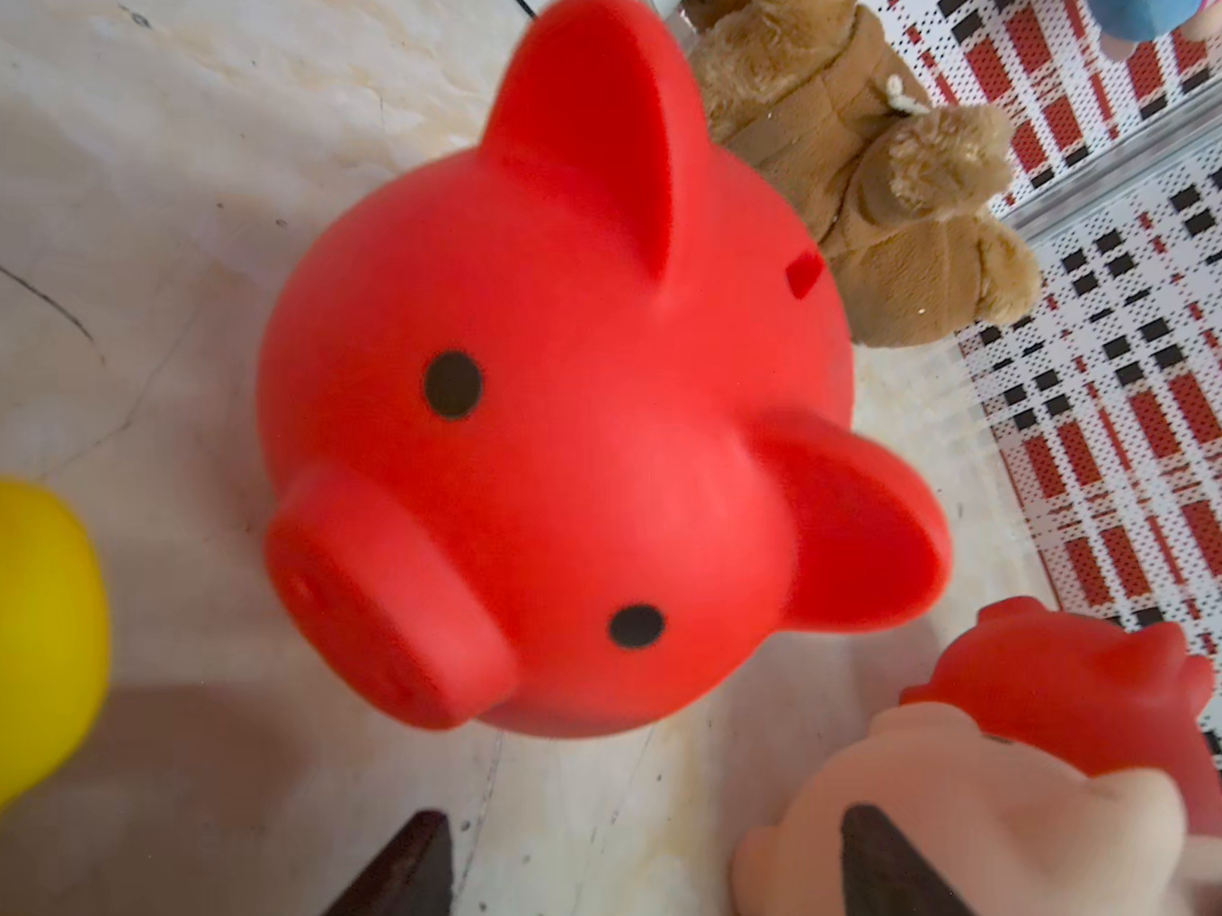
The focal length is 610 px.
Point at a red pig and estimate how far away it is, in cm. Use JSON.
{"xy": [565, 383], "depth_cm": 7.4}
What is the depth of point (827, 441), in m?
0.077
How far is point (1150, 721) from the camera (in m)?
0.229
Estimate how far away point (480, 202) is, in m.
0.078
